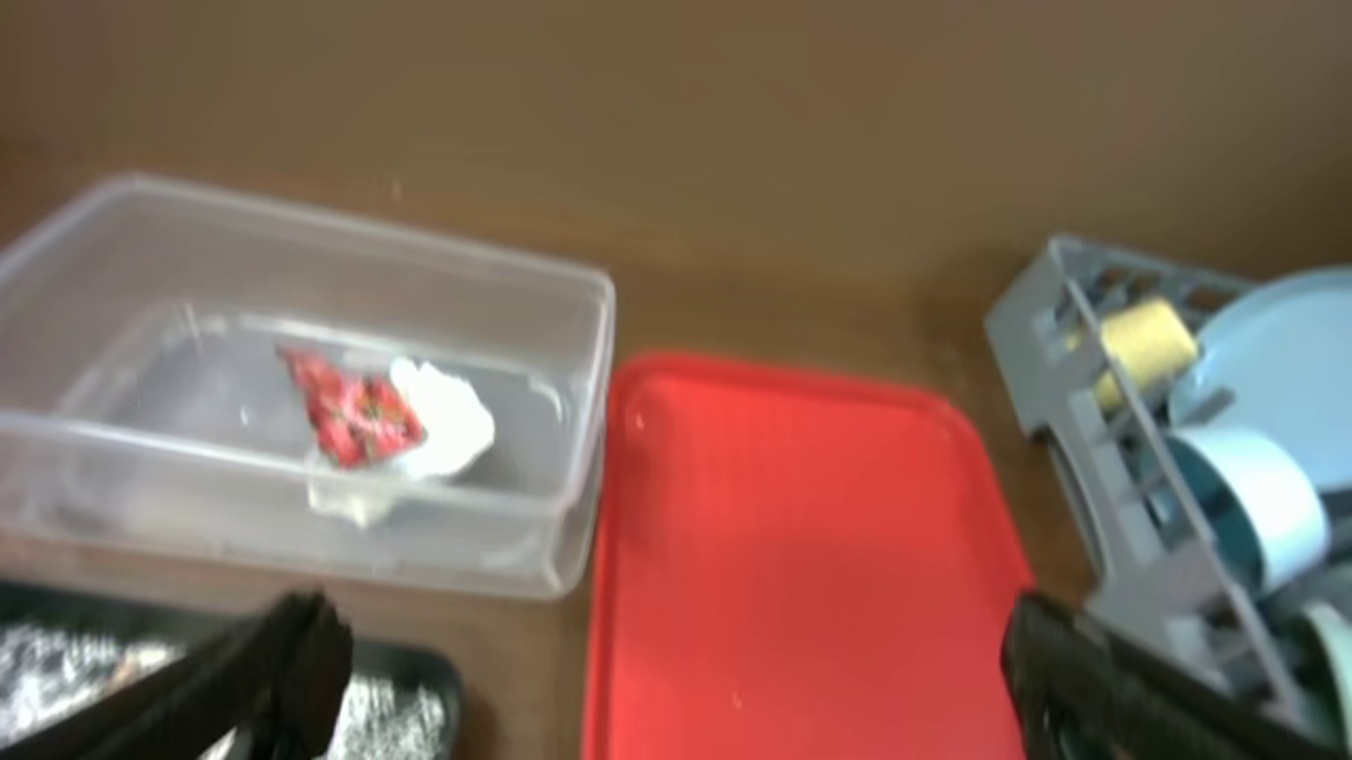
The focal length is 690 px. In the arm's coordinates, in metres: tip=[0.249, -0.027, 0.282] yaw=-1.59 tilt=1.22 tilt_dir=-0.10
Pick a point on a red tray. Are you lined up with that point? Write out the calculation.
Red tray: at (814, 571)
Going straight down, the gripper lands: below the image
Offset right in the image: about 0.156 m
Offset up in the image: about 0.173 m
Image right, in the arm's axes = (cos(yaw), sin(yaw)) = (cos(-1.59), sin(-1.59)) = (-0.019, -1.000)
Image up, in the arm's axes = (-sin(yaw), cos(yaw)) = (1.000, -0.019)
Move = offset right * image right + offset up * image up = 0.156 * (-0.019, -1.000) + 0.173 * (1.000, -0.019) = (0.170, -0.159) m
Target = tip + move = (0.249, -0.027) + (0.170, -0.159) = (0.419, -0.186) m
Length of the move = sqrt(0.170^2 + (-0.159)^2) = 0.233 m
Lined up (within 0.02 m)? 0.233 >= 0.02, so no
